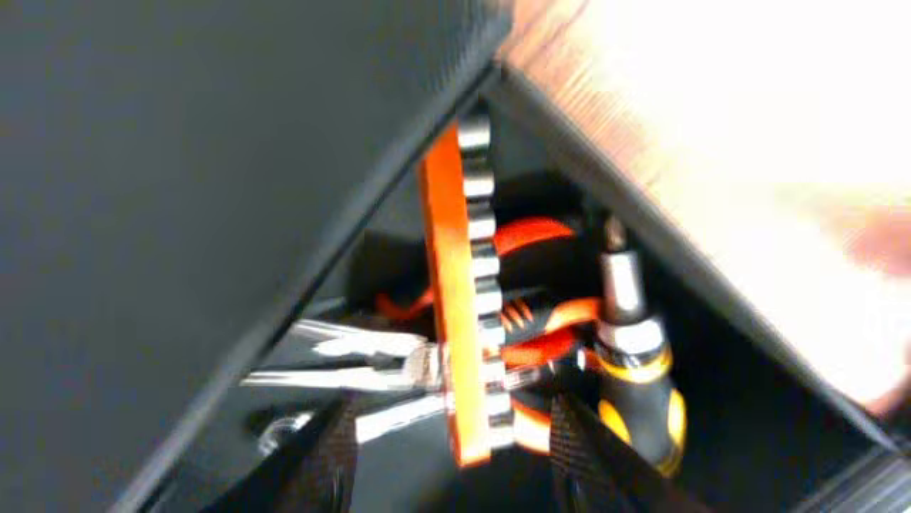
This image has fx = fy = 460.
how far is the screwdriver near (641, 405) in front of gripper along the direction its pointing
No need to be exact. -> 6 centimetres.
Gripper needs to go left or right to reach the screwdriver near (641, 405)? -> Right.
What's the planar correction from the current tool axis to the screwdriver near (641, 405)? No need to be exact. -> Right: 7 centimetres, down: 5 centimetres.
